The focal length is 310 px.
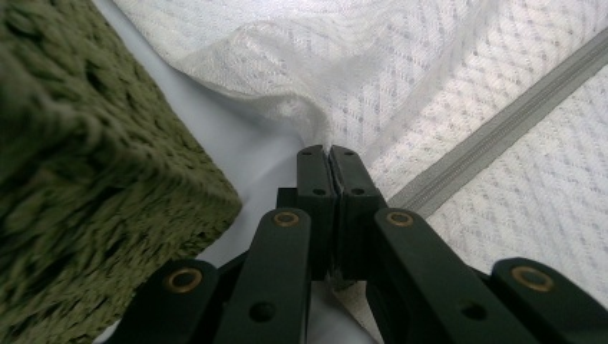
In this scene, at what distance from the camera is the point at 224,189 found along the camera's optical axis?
3.84 inches

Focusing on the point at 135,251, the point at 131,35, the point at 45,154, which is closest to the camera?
the point at 45,154

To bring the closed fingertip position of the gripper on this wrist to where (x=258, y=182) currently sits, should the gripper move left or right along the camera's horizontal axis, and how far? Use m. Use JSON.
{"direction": "left", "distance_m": 0.027}

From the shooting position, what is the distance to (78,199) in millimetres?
43

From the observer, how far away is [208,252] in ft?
0.38

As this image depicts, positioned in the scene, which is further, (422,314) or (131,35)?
(131,35)

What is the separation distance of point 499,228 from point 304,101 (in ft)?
0.25

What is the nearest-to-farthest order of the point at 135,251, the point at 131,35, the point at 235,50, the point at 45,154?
the point at 45,154
the point at 135,251
the point at 235,50
the point at 131,35

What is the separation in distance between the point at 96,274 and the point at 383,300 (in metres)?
0.07

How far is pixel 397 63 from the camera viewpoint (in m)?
0.12

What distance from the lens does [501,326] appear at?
0.05m

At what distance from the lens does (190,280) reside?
60 mm

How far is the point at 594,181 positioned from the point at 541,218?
0.03 meters

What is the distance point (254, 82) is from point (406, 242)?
7.1 cm

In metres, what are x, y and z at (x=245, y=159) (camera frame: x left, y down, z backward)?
(0.023, -0.005, -0.122)

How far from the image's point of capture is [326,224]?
7.9 centimetres

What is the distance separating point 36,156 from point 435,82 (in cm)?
11.7

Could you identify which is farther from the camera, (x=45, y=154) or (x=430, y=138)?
(x=430, y=138)

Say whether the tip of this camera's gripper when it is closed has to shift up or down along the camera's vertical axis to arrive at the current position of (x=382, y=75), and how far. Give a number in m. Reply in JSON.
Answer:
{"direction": "up", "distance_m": 0.038}

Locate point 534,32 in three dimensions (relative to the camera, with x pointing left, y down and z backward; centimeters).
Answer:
(-8.5, -5.2, -11.4)

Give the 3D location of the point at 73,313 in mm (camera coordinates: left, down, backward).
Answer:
(68, 42, -91)

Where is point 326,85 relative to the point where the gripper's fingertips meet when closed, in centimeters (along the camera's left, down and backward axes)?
(0.2, -3.3, 0.0)

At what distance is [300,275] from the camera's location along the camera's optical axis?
2.20 inches

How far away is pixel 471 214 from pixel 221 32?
12.0cm

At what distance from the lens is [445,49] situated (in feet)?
0.38

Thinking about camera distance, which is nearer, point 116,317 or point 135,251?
point 135,251

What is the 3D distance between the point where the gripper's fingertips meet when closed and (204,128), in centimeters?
5.5
